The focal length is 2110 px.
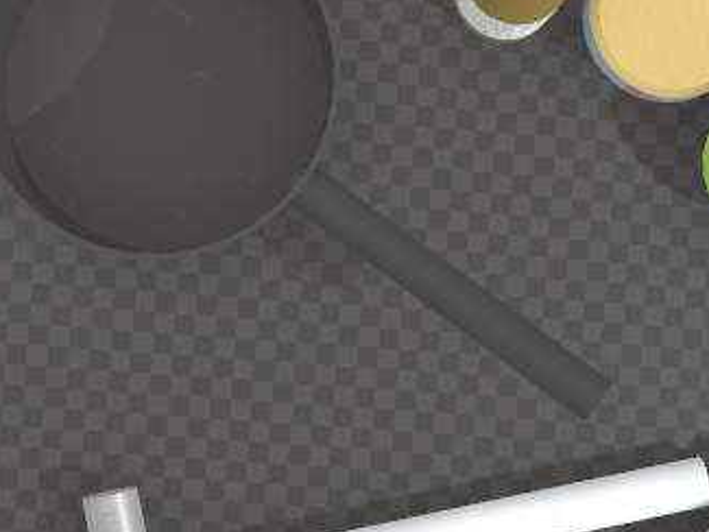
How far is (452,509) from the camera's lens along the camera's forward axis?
104.8 cm

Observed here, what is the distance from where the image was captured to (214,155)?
105.6cm

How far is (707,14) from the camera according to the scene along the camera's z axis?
3.378 feet

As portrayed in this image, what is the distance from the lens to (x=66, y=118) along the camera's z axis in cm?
105.5

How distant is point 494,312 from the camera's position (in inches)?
37.36

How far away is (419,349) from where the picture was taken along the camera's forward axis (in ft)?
3.483
